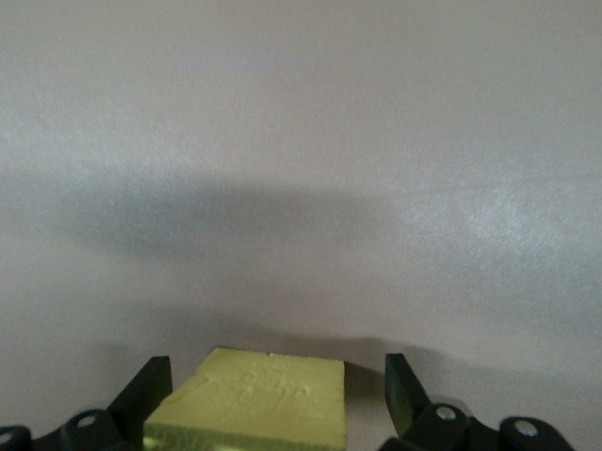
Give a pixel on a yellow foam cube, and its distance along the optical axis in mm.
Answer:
(255, 409), 119 mm

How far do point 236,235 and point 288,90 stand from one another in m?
0.069

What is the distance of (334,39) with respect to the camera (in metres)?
0.161

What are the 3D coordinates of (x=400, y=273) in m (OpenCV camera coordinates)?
(0.042, 0.021, 0.159)

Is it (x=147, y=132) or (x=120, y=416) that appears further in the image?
(x=147, y=132)

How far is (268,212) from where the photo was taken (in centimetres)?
16.5

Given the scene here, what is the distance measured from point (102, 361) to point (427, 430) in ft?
0.500

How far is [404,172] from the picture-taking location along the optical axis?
0.158 meters

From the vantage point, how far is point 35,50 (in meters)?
0.176

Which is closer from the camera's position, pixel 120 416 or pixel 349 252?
pixel 120 416

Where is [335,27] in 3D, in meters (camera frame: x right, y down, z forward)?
(0.014, -0.089, 0.160)

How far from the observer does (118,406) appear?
0.113 meters

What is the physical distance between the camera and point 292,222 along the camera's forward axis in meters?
0.164

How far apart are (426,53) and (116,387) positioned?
0.692 ft

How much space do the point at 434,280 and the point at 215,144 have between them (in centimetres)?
11.5

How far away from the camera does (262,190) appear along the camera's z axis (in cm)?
16.5

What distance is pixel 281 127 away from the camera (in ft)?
0.538
